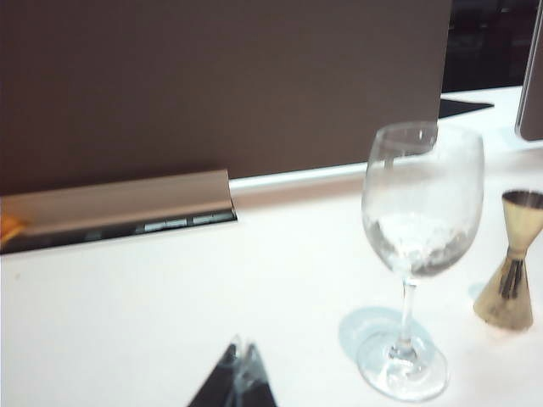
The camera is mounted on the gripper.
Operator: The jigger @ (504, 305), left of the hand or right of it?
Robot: Right, judging by the image.
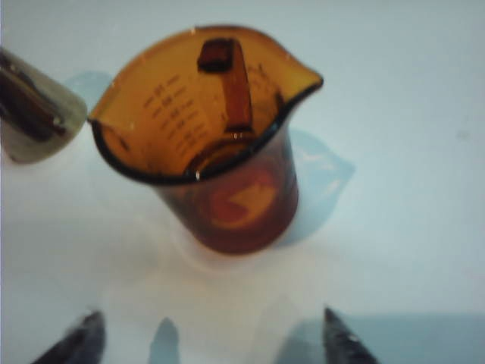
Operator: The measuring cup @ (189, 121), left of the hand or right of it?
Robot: Left, judging by the image.
